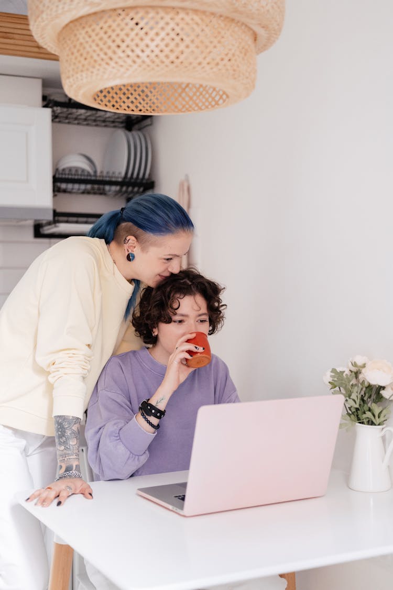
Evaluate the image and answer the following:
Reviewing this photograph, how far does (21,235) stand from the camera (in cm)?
315

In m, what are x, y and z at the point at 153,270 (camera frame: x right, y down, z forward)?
(-0.11, -0.06, 1.73)

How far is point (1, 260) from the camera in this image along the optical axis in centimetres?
311

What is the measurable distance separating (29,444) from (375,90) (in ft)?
4.15

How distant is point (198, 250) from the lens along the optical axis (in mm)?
2695

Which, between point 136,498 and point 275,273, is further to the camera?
point 275,273

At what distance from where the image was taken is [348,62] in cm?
179

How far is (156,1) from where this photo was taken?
101 centimetres

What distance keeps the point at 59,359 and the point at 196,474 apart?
1.52 ft

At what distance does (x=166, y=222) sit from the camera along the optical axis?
170cm

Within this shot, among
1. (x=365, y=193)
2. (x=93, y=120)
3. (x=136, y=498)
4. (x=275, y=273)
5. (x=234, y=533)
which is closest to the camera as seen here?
(x=234, y=533)

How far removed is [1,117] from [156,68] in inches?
76.2

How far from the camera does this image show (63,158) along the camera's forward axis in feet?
10.3

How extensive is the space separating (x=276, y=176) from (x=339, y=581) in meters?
1.19

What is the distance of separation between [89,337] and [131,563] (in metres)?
0.63

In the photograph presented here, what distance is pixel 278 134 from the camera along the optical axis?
2131 mm

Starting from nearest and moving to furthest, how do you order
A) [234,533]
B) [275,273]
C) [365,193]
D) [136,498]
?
[234,533] < [136,498] < [365,193] < [275,273]

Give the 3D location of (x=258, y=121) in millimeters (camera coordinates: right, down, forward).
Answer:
(203, -573, 2258)

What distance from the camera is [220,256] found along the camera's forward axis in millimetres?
2516

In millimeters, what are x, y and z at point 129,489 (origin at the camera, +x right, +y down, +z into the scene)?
(-152, 439, 1540)

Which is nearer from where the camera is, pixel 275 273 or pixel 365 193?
pixel 365 193

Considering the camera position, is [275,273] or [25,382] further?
[275,273]

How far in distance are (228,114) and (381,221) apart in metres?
0.98
